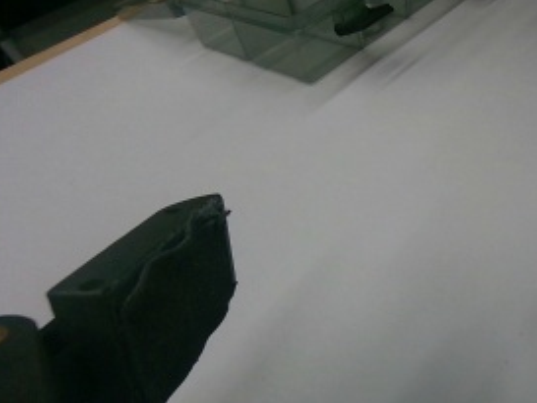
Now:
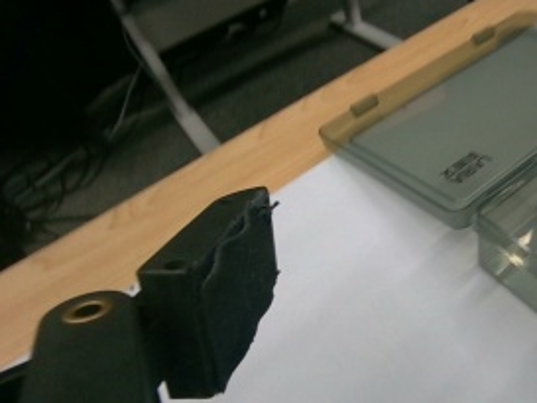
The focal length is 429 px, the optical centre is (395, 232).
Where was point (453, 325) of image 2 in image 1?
[180, 73]
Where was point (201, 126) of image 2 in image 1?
hidden
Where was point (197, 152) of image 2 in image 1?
hidden
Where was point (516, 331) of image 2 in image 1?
[218, 66]
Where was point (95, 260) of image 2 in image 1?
out of view
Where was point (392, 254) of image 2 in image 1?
[153, 56]
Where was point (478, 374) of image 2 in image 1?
[188, 86]
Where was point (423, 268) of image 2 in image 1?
[171, 56]
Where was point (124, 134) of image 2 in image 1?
hidden
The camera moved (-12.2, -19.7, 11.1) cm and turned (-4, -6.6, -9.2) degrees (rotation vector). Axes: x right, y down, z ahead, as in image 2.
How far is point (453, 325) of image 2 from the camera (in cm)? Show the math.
In image 1: (180, 73)
Lens distortion: small
With the camera's turn undone = (180, 73) rotated by (4, 6.6, 9.2) degrees = (263, 18)
Disparity in y = 18 - 325 = -307 px
Pixels from centre = 18 - 232 = -214 px
Depth = (focal length · move down - pixels from centre · move ahead) / disparity = (429 · (-19.7) - (-214) · 11.1) / (-307) = (-8451.3 - (-2375.4)) / (-307) = -6075.9 / (-307) = 19.8 cm
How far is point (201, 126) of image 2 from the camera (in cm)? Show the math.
In image 1: hidden, so can't triangulate
Estimated depth ≈ 142.0 cm
